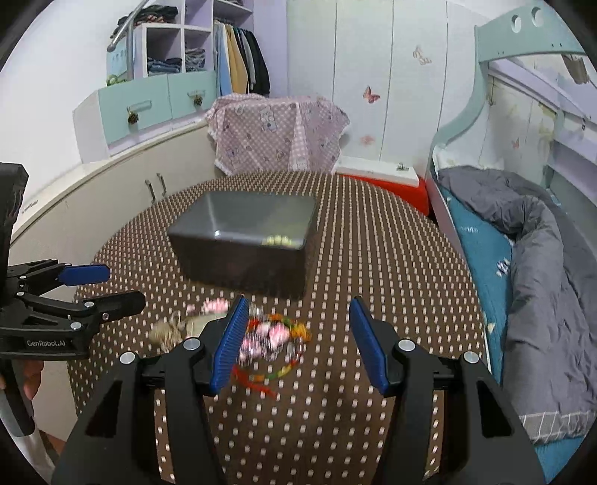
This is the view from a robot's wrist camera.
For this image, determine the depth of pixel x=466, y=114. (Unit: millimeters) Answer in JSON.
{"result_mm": 1085}
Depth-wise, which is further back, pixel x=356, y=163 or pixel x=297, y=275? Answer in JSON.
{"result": "pixel x=356, y=163"}
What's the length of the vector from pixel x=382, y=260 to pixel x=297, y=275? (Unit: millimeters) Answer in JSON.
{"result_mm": 122}
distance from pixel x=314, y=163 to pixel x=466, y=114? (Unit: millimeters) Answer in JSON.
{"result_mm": 1199}
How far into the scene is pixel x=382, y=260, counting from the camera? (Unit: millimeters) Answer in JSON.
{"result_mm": 267}
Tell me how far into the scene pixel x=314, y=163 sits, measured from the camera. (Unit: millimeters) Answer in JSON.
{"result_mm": 1108}
